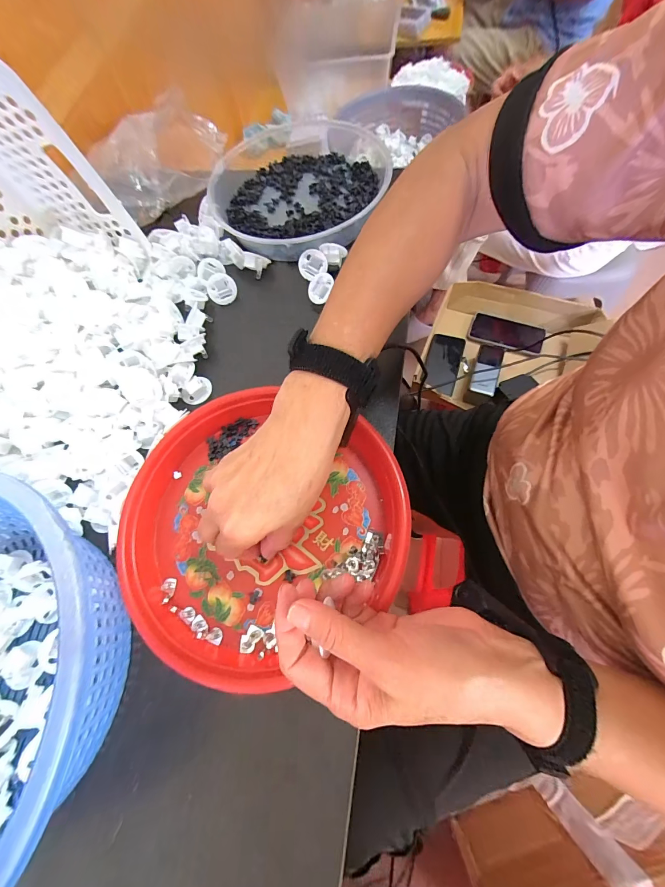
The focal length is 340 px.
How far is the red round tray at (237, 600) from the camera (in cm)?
30.0
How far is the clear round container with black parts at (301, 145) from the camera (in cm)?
43.3
